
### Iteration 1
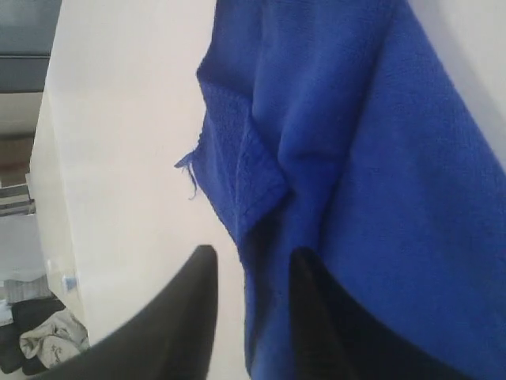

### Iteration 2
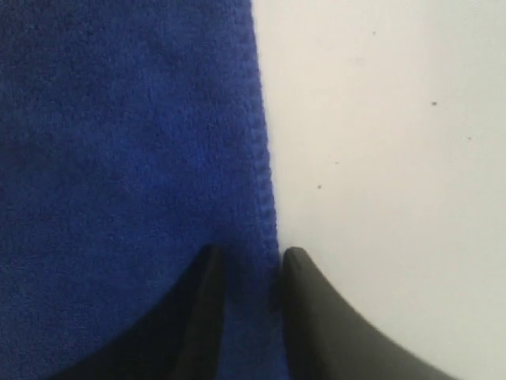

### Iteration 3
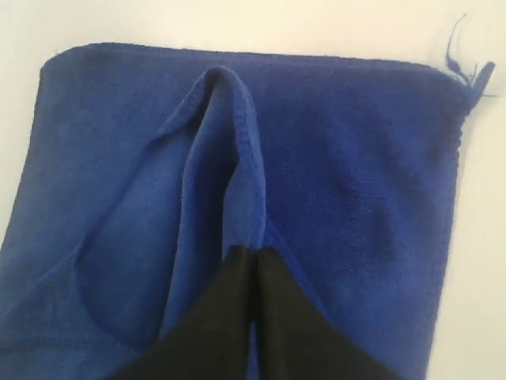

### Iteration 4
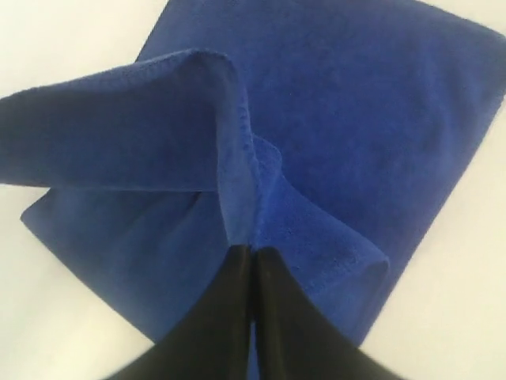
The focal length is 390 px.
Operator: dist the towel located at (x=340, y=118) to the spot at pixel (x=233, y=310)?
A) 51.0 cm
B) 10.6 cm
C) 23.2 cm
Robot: C) 23.2 cm
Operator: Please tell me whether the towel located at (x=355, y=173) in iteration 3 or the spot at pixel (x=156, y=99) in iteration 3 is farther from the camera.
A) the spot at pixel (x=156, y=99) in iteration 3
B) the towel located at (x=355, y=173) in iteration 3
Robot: A) the spot at pixel (x=156, y=99) in iteration 3
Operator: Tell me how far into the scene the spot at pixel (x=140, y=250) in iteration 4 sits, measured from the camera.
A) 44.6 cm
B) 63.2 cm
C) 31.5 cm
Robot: C) 31.5 cm
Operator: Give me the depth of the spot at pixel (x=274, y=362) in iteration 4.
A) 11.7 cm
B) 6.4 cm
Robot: B) 6.4 cm
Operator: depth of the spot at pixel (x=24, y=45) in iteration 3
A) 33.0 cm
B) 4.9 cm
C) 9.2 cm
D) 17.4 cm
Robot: A) 33.0 cm
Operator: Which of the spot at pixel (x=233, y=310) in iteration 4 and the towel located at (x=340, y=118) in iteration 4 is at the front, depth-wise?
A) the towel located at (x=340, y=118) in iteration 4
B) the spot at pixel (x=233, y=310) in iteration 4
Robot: B) the spot at pixel (x=233, y=310) in iteration 4
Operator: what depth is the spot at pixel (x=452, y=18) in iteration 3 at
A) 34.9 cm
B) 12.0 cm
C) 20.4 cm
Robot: C) 20.4 cm
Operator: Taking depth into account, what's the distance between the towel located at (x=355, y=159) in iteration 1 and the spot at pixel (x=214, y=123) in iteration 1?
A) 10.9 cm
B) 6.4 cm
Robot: A) 10.9 cm
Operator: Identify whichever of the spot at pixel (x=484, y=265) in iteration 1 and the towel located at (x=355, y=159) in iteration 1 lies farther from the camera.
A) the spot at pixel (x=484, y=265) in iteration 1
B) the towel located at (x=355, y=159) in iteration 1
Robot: B) the towel located at (x=355, y=159) in iteration 1
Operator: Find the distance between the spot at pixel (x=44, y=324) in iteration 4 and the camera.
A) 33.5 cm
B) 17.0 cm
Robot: A) 33.5 cm
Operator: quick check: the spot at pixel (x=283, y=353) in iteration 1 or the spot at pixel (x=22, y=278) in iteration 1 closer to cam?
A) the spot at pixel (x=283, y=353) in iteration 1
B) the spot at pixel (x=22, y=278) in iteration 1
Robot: A) the spot at pixel (x=283, y=353) in iteration 1
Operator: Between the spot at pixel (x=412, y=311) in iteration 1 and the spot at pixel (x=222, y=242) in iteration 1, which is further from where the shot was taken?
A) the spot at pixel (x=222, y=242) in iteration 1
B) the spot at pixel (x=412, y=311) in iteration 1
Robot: A) the spot at pixel (x=222, y=242) in iteration 1
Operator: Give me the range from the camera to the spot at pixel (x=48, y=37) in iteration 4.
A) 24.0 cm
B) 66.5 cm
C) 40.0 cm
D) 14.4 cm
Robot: C) 40.0 cm
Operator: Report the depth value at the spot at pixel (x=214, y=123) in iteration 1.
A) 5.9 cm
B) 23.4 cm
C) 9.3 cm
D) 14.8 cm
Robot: B) 23.4 cm
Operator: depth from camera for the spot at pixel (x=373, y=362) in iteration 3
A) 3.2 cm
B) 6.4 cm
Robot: B) 6.4 cm
